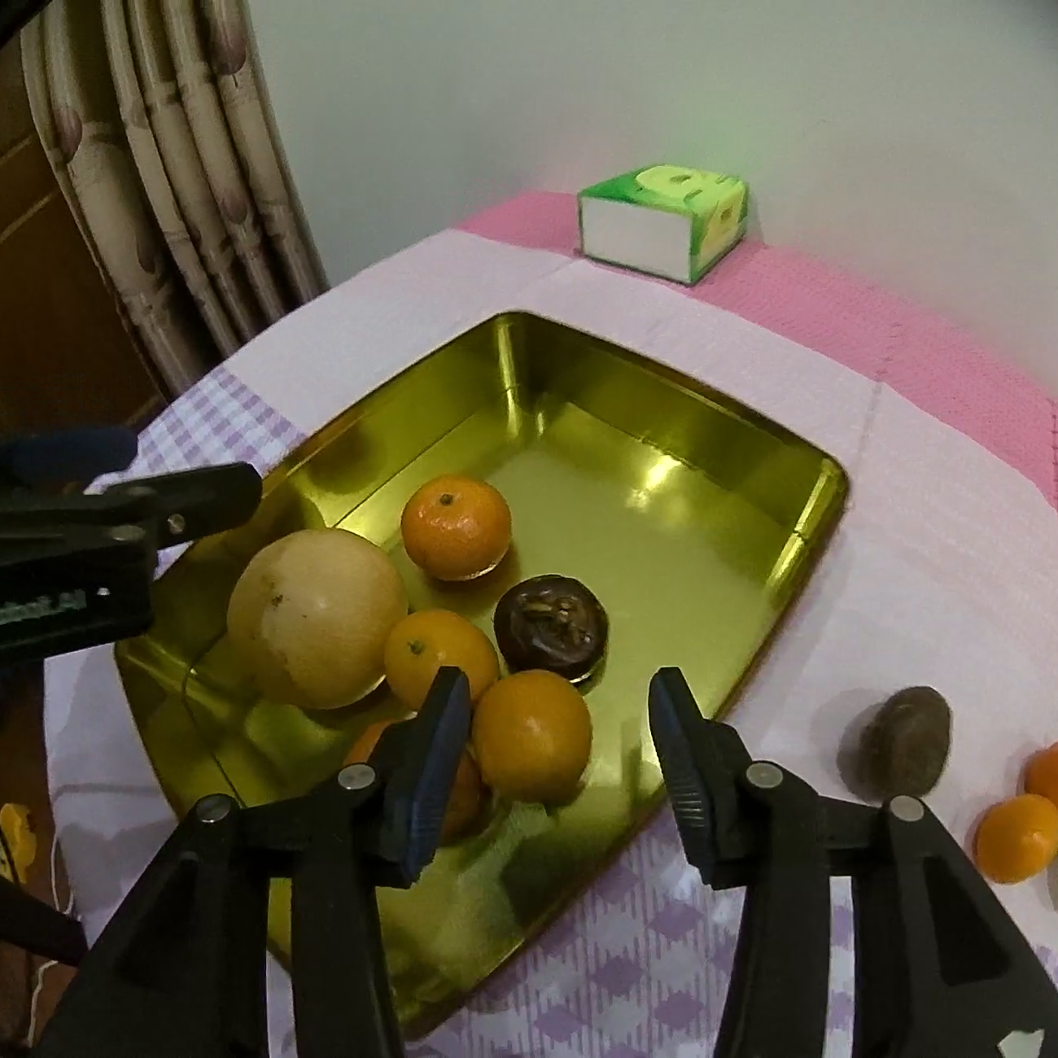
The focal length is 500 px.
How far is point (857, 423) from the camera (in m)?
0.23
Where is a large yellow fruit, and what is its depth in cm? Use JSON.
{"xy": [317, 619], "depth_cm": 14.1}
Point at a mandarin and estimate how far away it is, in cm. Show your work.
Pixel: (457, 527)
Opposite edges: (400, 528), (511, 528)
Apparent size = 511 − 400 = 111 px
Actual size ≈ 4.1 cm
Depth = focal length × actual size / apparent size = 500 × 4.1 / 111 = 18.5 cm
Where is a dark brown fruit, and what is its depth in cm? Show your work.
Pixel: (553, 627)
Opposite edges: (494, 615), (608, 638)
Apparent size = √((608 − 494)² + (638 − 615)²) = 116 px
Actual size ≈ 3.8 cm
Depth = focal length × actual size / apparent size = 500 × 3.8 / 116 = 16.4 cm
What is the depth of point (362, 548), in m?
0.16
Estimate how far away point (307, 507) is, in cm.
19.4
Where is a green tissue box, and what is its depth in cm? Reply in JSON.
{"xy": [663, 225], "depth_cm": 28.7}
